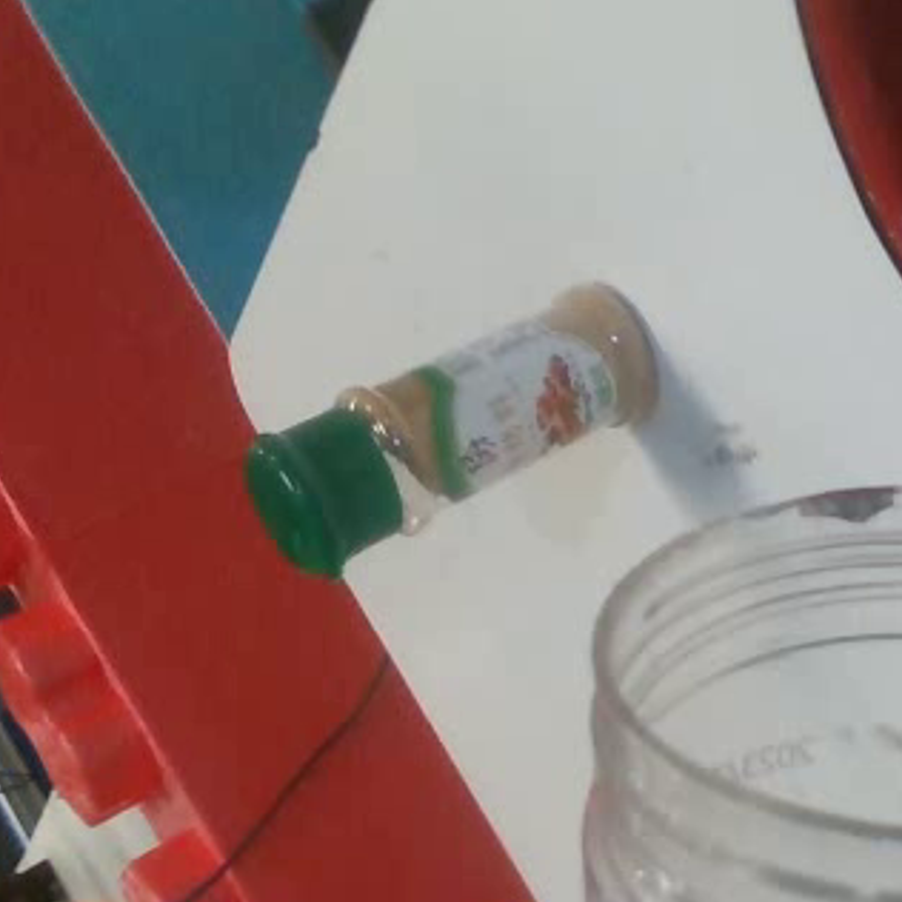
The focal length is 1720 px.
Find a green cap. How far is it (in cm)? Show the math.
Location: (318, 478)
Endpoints: (294, 426), (353, 552)
Apparent size = sqrt((353 - 294)^2 + (552 - 426)^2) = 139 px
Actual size: about 3.2 cm
Distance = focal length * actual size / apparent size = 1720 * 3.2 / 139 = 39.6 cm
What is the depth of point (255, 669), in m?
0.924
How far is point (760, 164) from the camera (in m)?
0.361
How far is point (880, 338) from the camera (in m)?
0.356
